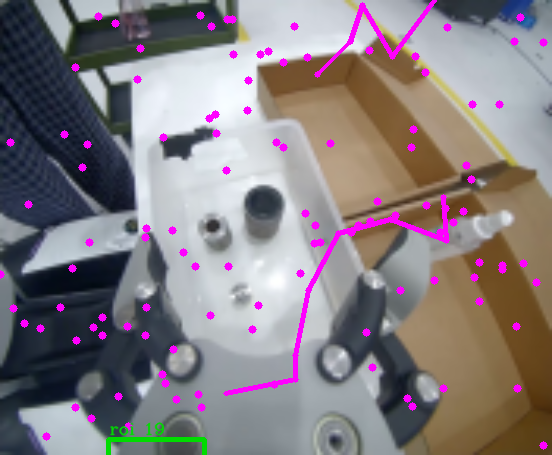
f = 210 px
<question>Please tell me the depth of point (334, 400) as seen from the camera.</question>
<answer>50 mm</answer>
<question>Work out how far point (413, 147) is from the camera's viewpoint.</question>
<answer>340 mm</answer>
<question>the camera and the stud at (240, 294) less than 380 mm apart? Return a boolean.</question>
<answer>True</answer>
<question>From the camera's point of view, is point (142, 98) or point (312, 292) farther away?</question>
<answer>Point (142, 98)</answer>
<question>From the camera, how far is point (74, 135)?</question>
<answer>564 mm</answer>
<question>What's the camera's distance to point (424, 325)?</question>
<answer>262 mm</answer>
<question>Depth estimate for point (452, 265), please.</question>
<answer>296 mm</answer>
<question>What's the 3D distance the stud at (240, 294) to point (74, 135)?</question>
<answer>695 mm</answer>
